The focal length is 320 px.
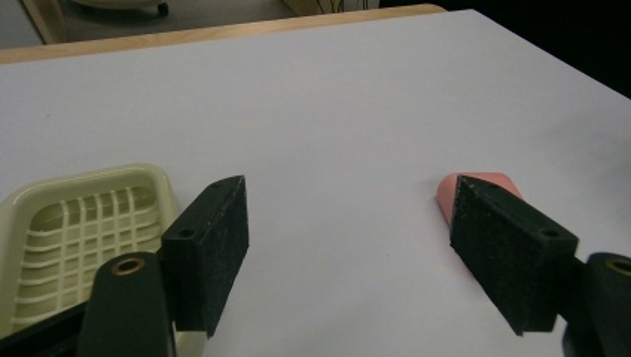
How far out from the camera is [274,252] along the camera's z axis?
0.206 meters

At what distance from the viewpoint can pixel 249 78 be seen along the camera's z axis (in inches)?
13.16

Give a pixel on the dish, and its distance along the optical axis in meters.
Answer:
(81, 229), 0.182 meters

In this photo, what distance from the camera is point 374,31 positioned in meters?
0.452

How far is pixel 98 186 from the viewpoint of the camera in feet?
0.630

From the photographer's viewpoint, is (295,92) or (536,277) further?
(295,92)

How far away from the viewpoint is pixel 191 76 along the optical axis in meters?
0.324

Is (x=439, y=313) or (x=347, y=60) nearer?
(x=439, y=313)

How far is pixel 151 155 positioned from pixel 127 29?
1775 mm

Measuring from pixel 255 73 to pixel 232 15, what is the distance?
1.804 m

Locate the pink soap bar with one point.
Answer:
(448, 194)

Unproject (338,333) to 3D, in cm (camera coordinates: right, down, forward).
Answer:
(1.4, 8.6, 17.7)

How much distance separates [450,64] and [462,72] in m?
0.020

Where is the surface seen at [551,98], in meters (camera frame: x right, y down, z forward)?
(0.286, -0.095, 0.385)

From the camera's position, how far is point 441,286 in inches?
8.02

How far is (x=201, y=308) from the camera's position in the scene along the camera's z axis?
0.231ft

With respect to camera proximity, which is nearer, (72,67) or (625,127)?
(72,67)

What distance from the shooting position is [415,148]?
0.291m

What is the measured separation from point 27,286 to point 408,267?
8.26 inches
